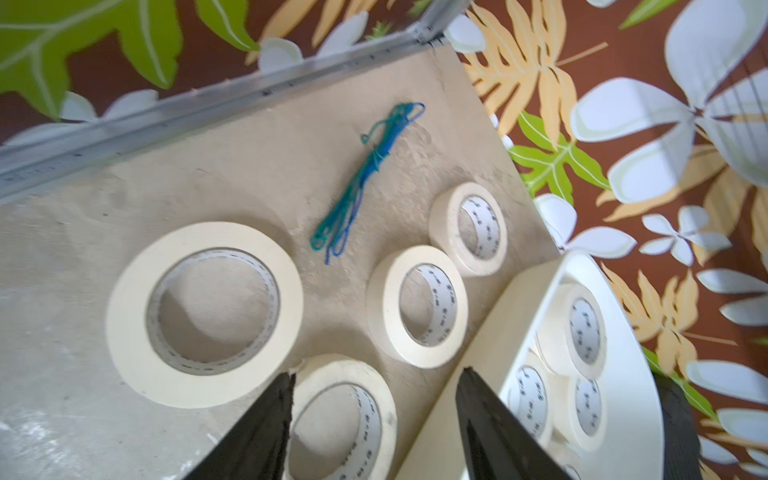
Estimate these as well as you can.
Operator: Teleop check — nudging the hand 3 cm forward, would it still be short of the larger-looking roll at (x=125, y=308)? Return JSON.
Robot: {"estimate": true}
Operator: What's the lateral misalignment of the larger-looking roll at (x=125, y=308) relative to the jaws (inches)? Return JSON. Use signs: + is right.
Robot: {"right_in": -6.1}
